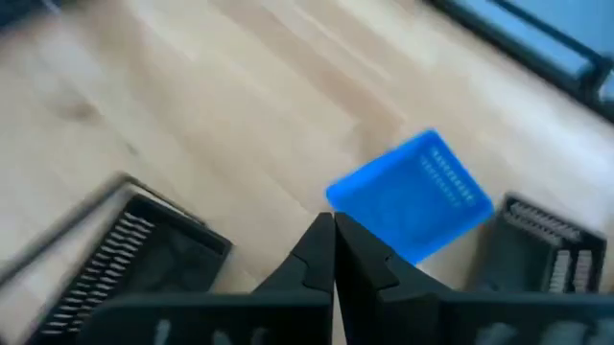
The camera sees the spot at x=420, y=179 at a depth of 40.0 cm.
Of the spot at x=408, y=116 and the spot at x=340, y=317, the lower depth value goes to the spot at x=340, y=317.
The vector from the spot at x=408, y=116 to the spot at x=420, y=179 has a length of 9.6 cm.
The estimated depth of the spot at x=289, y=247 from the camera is 37.3 cm.
